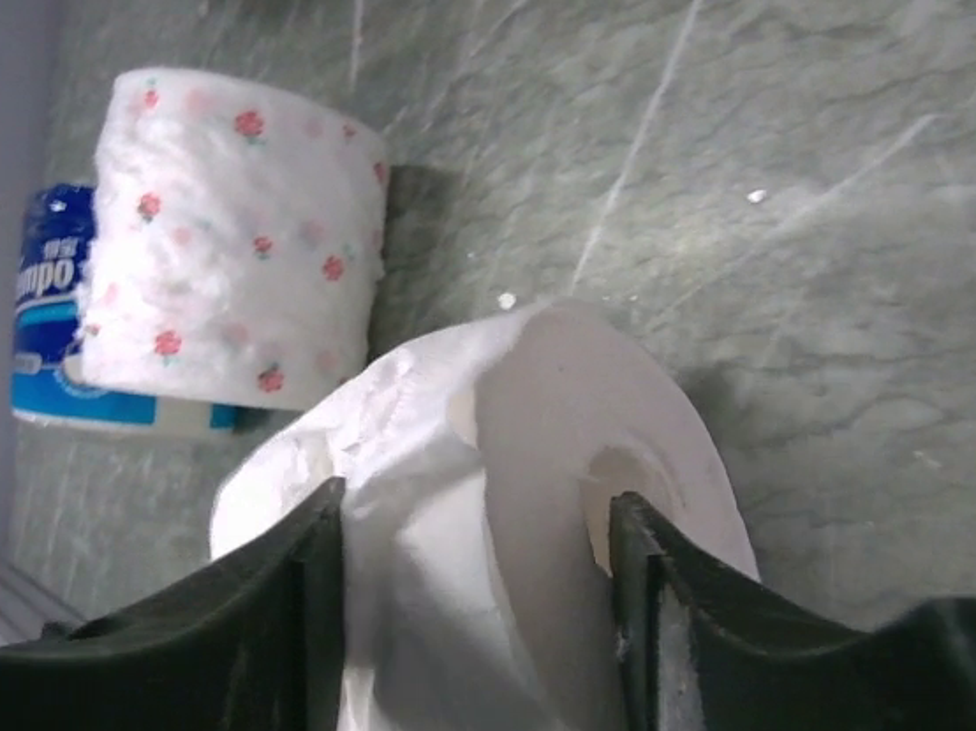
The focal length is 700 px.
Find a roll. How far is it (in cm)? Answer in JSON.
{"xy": [236, 265], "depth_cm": 24.2}
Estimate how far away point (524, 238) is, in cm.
25.9
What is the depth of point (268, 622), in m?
0.074
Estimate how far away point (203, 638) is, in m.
0.065
